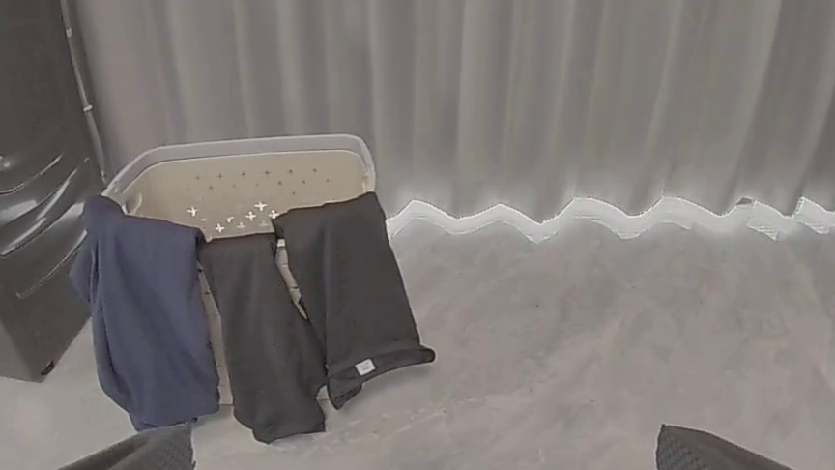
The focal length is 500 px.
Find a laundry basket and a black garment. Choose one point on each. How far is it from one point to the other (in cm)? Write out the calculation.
Laundry basket: at (233, 188), depth ≈ 82.6 cm
Black garment: at (343, 259), depth ≈ 59.5 cm
Gap across the image ≈ 23.4 cm
Depth gap = 82.6 - 59.5 = 23.1 cm
Distance = sqrt(gap across the image^2 + depth gap^2) = sqrt(23.4^2 + 23.1^2) = 32.9 cm
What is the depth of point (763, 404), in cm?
69.6
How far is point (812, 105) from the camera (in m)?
1.041
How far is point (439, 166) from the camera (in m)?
1.180
